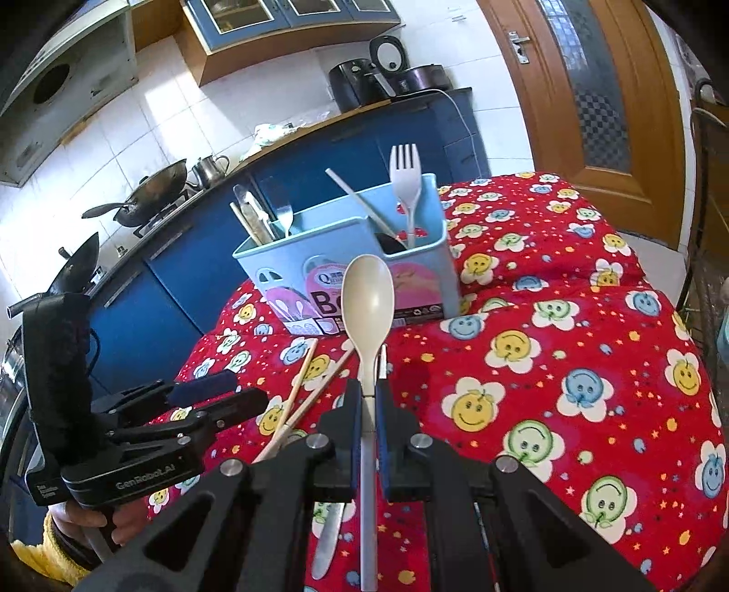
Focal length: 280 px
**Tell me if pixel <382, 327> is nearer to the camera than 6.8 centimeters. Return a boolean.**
False

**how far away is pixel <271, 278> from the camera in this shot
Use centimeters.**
24.7 centimeters.

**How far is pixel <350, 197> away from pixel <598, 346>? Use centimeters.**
23.5 centimeters.

